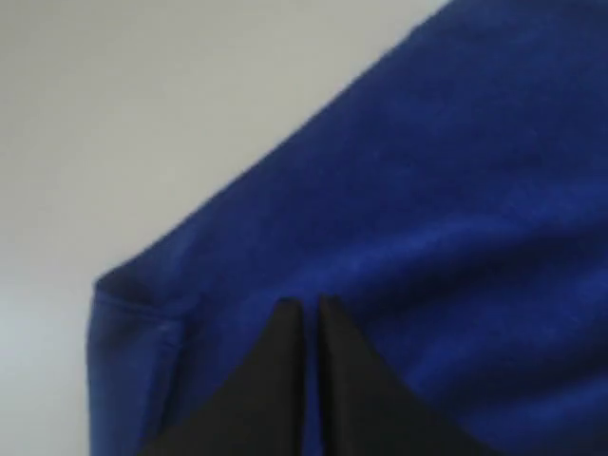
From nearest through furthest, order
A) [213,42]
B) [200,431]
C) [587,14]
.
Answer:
[200,431]
[587,14]
[213,42]

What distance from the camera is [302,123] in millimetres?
223

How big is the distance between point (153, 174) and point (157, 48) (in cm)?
8.1

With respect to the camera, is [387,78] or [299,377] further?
[387,78]

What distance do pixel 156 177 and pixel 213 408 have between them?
186 mm

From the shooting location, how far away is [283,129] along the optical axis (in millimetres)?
225

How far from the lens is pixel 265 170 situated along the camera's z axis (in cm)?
22.1

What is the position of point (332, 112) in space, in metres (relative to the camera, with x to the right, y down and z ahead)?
(0.014, -0.044, 0.220)

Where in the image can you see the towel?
[456, 190]

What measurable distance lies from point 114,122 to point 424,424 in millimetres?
245

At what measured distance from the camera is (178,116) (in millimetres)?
250

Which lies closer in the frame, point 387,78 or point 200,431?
point 200,431

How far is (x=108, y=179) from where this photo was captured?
250mm

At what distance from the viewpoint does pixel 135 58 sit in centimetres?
27.6

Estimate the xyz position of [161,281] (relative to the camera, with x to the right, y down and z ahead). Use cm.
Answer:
(-6.5, 3.5, 21.7)

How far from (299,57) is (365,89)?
0.04 m

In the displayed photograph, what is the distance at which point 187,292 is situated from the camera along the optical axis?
214mm

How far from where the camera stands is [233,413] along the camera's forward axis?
69 millimetres
